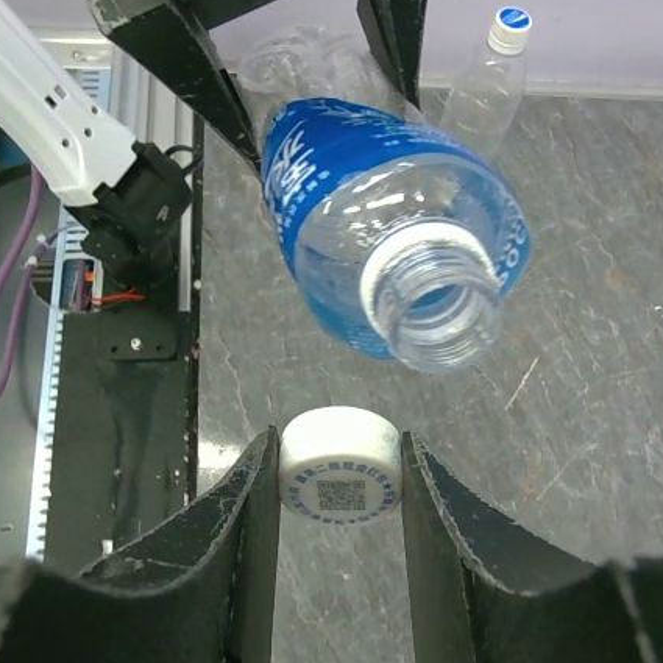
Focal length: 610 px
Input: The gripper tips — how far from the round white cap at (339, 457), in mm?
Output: The round white cap at (339, 457) is 19 mm away.
